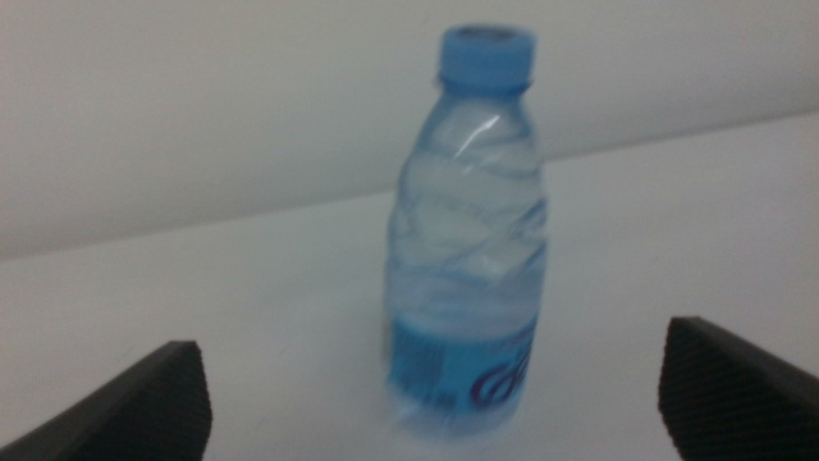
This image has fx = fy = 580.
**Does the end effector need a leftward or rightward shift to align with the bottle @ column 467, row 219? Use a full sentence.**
To center on the bottle @ column 467, row 219, the arm must translate right.

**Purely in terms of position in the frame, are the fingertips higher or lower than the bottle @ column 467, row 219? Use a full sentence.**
In the frame, the fingertips appear lower than the bottle @ column 467, row 219.

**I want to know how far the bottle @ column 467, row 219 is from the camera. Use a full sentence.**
The depth at the bottle @ column 467, row 219 is 0.207 m.

